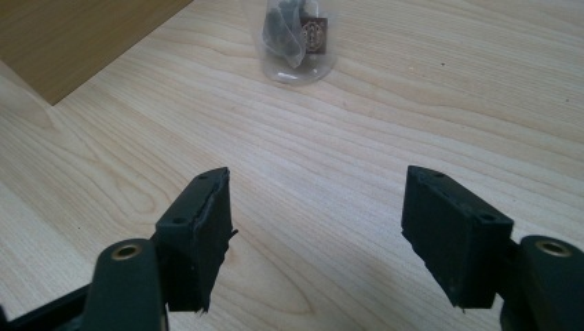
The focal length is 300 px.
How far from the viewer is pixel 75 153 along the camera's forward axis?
17.5 centimetres

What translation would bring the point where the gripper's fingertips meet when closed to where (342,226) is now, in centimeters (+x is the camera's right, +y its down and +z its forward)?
(1.4, 1.9, 2.2)

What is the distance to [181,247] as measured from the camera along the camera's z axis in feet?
0.211

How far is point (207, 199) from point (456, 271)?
6.4 cm

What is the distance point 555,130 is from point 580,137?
1.0cm

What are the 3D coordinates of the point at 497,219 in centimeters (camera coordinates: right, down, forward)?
(4.5, 1.2, 6.5)

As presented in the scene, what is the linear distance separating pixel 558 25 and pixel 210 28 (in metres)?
0.238

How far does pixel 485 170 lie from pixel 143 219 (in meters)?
0.167

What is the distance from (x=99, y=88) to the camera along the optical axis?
20.6 centimetres

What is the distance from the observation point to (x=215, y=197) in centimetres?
7.9

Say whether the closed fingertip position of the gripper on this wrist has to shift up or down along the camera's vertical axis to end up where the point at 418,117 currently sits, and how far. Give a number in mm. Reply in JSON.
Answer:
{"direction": "up", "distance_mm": 35}

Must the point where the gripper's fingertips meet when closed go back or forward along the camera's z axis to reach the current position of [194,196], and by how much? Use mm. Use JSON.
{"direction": "back", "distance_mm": 35}

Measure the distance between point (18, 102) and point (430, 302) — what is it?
0.907 feet

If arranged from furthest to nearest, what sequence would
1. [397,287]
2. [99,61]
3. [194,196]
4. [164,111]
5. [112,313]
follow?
[99,61] > [164,111] > [397,287] > [194,196] > [112,313]

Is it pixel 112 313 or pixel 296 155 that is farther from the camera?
pixel 296 155

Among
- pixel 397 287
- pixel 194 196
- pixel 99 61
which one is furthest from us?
pixel 99 61

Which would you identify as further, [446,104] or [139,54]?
[139,54]

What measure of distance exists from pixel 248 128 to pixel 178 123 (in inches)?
1.75

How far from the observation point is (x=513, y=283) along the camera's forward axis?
2.52 inches

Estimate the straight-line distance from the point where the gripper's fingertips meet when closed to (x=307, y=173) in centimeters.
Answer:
3.9

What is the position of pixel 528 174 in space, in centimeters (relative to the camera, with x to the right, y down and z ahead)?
(11.1, 0.4, 13.8)

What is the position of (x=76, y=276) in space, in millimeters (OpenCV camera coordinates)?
(-97, 50, 134)

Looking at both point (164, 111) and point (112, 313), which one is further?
point (164, 111)

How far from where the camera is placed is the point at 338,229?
13.3 cm

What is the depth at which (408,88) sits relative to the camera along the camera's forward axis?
17.5cm

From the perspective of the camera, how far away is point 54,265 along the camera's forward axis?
0.452 ft

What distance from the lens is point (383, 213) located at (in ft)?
0.444
